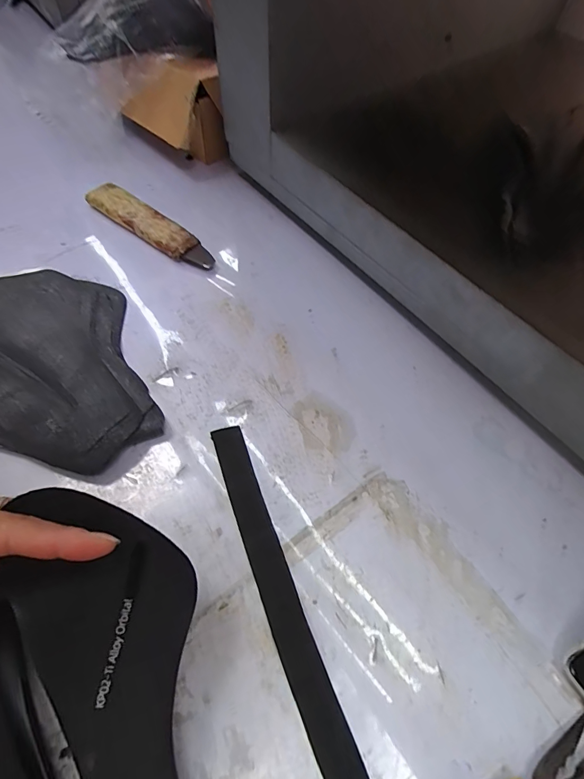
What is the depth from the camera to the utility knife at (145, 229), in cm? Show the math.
Opposite edges: (93, 189), (214, 267)
Actual span across the view ≈ 16.0 cm
Span in pixels = √((214 - 93)² + (267 - 189)²) = 144 px
Focal length ≈ 420 px
Distance from the camera = focal length · actual span / span in pixels = 420 · 16.0 / 144 = 46.7 cm
